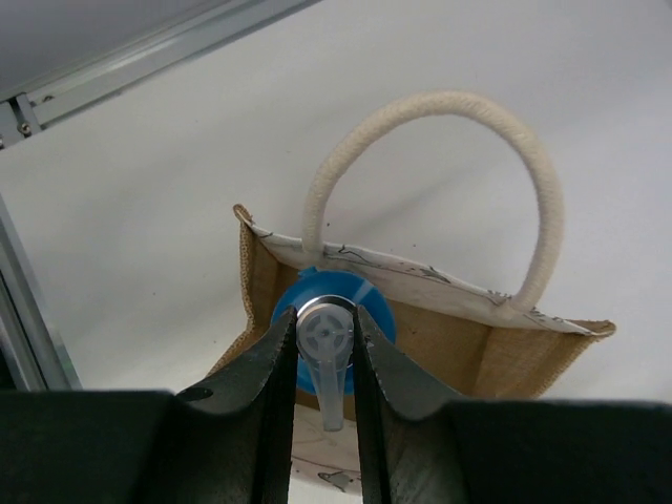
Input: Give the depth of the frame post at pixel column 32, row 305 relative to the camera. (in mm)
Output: Looks like 382 mm.
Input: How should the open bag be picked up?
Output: Lift it gently by its looped handle, keeping it upright so nothing falls out.
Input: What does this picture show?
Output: A dark gripper holds a shiny, rounded item above an open tan bag with a cream rope-like handle and a blue object inside, all on a white surface.
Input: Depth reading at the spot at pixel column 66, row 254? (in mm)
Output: Somewhere near 378 mm.
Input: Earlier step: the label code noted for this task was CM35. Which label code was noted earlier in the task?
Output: The label code noted earlier was CM35.
